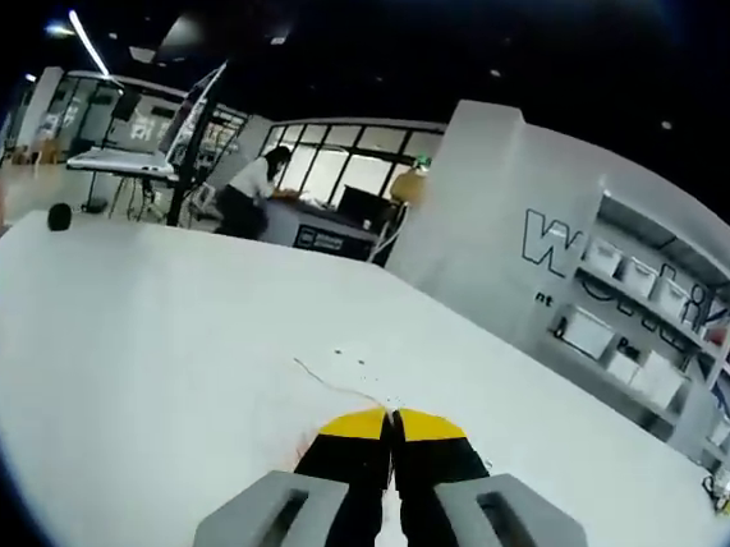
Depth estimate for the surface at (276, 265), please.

596 mm

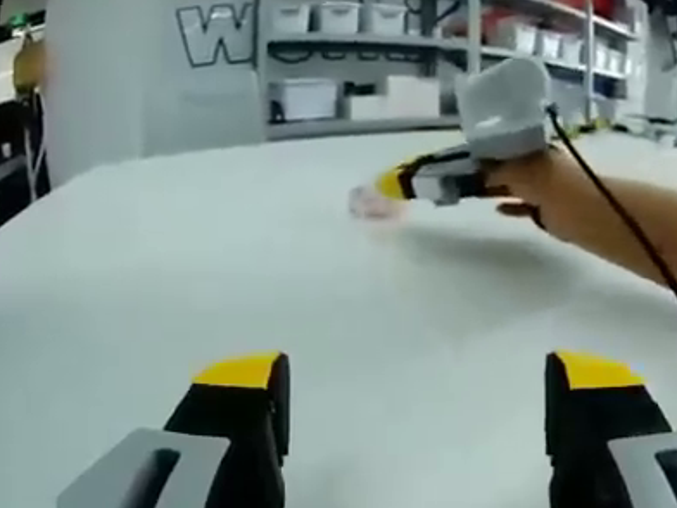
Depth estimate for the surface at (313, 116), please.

2422 mm

